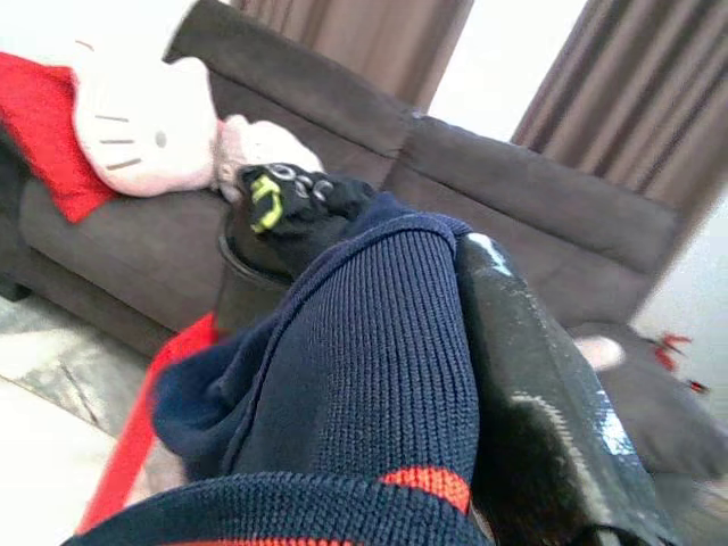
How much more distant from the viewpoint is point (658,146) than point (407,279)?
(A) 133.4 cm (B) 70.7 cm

A

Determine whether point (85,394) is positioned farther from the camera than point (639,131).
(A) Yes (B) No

B

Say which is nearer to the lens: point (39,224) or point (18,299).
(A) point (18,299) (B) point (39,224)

B

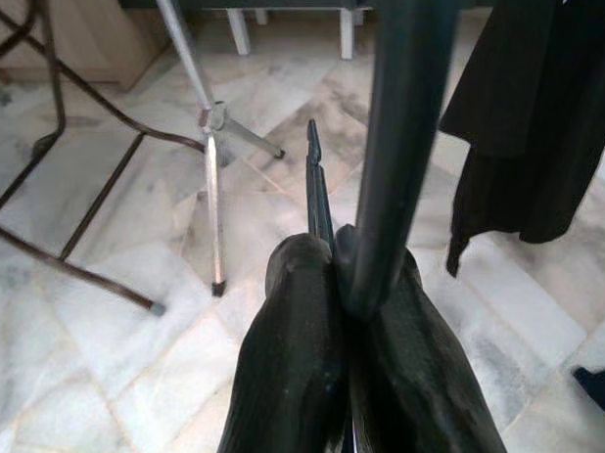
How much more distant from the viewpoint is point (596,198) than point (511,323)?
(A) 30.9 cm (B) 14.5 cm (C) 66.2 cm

B

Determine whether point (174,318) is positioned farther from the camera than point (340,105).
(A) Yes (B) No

B

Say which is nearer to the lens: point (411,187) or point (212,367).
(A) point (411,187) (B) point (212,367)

A

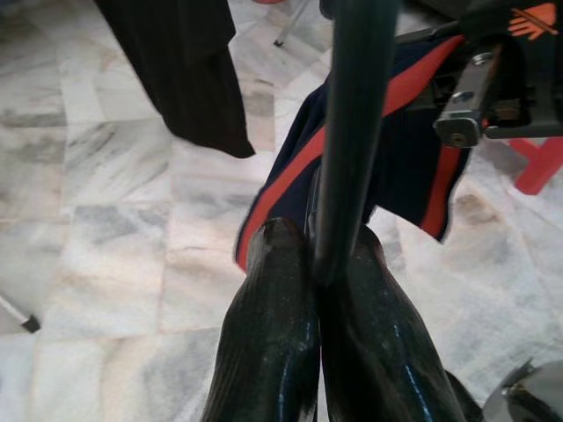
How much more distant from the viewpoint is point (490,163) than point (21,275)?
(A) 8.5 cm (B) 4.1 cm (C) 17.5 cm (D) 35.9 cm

C

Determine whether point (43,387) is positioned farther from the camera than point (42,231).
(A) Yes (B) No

B

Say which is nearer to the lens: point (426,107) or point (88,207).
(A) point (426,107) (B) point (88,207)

A

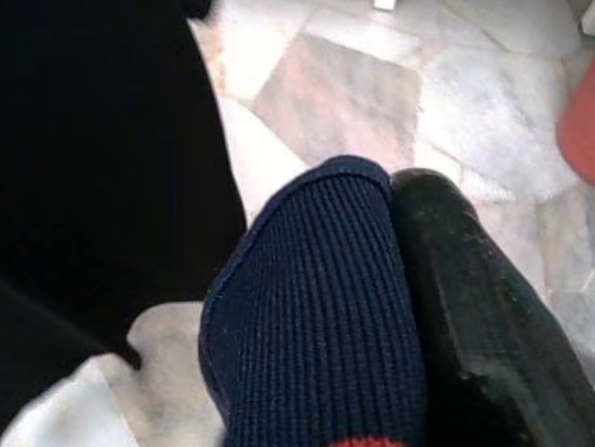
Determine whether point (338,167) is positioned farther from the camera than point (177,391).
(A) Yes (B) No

B

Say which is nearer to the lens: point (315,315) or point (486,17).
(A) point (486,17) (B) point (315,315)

B

